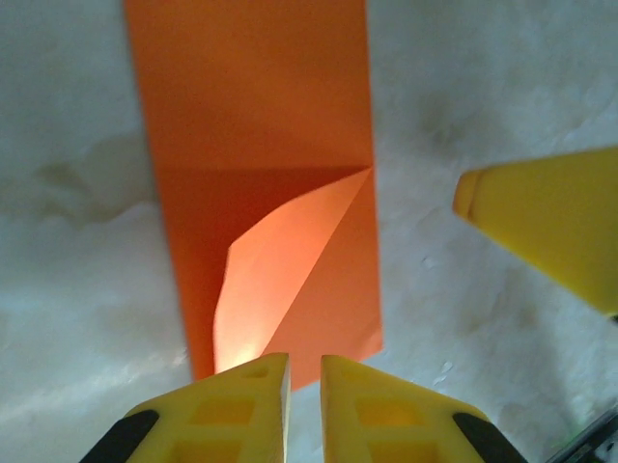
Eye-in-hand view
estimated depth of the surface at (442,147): 20cm.
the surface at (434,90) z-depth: 19cm.
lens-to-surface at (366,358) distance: 20cm.
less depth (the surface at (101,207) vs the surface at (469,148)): The surface at (101,207).
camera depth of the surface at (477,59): 20cm.
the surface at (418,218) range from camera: 20cm.
